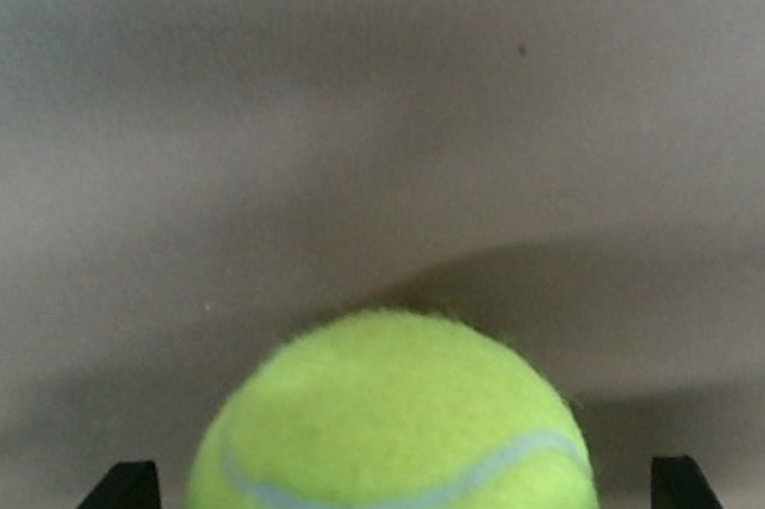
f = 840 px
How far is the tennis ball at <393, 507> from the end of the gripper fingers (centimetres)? 5.4
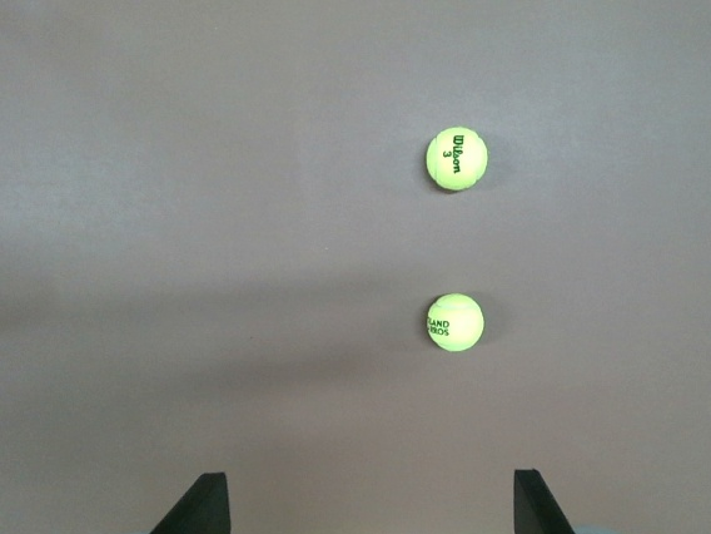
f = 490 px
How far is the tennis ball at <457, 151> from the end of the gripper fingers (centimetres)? 42.1
